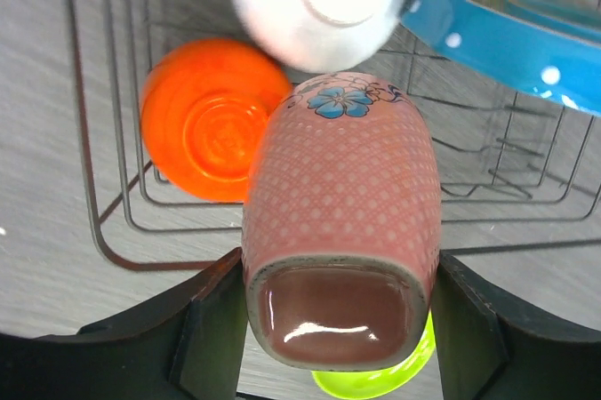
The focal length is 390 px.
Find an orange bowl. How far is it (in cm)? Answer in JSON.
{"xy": [218, 84], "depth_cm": 22.0}
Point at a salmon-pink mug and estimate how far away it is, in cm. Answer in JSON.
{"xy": [343, 211], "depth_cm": 10.5}
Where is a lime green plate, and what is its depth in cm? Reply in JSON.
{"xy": [348, 386], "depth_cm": 44.4}
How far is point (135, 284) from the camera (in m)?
0.328
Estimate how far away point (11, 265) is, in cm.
29.1
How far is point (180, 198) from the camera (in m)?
0.311
